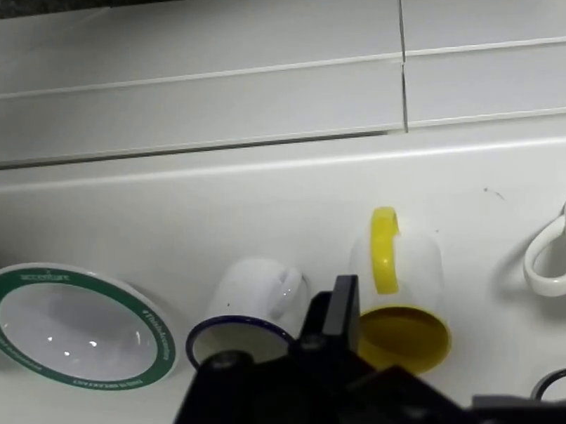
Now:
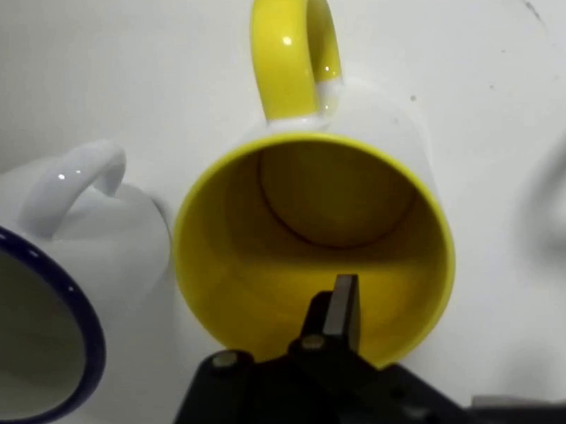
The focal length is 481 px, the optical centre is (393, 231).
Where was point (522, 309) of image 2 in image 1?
[489, 323]
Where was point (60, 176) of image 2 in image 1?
[278, 291]
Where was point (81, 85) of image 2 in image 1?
[265, 223]
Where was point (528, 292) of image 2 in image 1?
[493, 315]
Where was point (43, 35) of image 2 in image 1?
[249, 203]
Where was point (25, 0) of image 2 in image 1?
[242, 189]
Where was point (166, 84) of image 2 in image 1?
[308, 223]
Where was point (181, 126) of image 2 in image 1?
[313, 241]
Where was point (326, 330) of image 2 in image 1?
on the gripper
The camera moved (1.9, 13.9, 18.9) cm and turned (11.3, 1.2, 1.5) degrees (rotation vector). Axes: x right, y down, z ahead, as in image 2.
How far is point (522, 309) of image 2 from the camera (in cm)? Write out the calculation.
In image 1: (489, 323)
Lens distortion: small
With the camera's turn undone = (489, 323) rotated by (-11.3, -1.2, -1.5) degrees = (488, 423)
Disparity in y = 423 − 309 = 114 px
Pixels from centre = 423 − 231 = 192 px
Depth = (focal length × move down − pixels from centre × move ahead) / disparity = (481 × 13.9 − 192 × 18.9) / 114 = (6685.9 − 3628.8) / 114 = 3057.1 / 114 = 26.8 cm
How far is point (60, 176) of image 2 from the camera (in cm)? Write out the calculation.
In image 1: (278, 291)
Lens distortion: small
With the camera's turn undone = (278, 291) rotated by (-11.3, -1.2, -1.5) degrees = (265, 395)
Disparity in y = 395 − 176 = 219 px
Pixels from centre = 395 − 231 = 164 px
Depth = (focal length × move down − pixels from centre × move ahead) / disparity = (481 × 13.9 − 164 × 18.9) / 219 = (6685.9 − 3099.6) / 219 = 3586.3 / 219 = 16.4 cm
